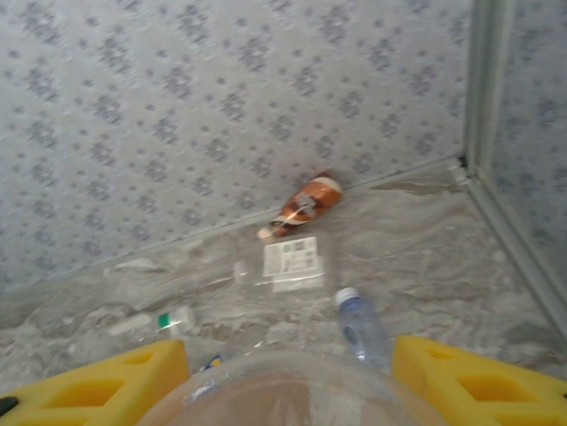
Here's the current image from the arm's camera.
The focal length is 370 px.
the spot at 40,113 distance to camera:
0.539 m
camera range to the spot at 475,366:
0.072 m
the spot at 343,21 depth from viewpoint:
0.493 m
